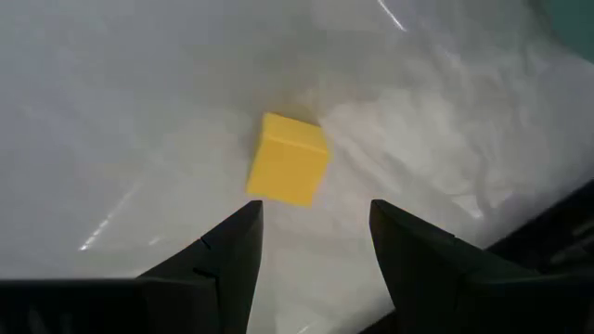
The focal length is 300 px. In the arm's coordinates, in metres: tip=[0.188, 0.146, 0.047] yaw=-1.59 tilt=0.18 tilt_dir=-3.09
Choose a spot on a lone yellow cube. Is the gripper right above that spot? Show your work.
Lone yellow cube: at (289, 159)
Going straight down, the gripper lands at: (319, 186)
Offset right in the picture: about -0.013 m
Offset up in the picture: about 0.013 m
Picture right, in the arm's axes = (cos(yaw), sin(yaw)) = (cos(-1.59), sin(-1.59)) = (-0.019, -1.000)
Picture up, in the arm's axes = (-sin(yaw), cos(yaw)) = (1.000, -0.019)
Move = offset right * picture right + offset up * picture up = -0.013 * (-0.019, -1.000) + 0.013 * (1.000, -0.019) = (0.013, 0.013) m
Target = tip + move = (0.188, 0.146) + (0.013, 0.013) = (0.201, 0.159) m
Distance to move = sqrt(0.013^2 + 0.013^2) = 0.018 m
Lined up (within 0.02 m)? 0.018 < 0.02, so yes
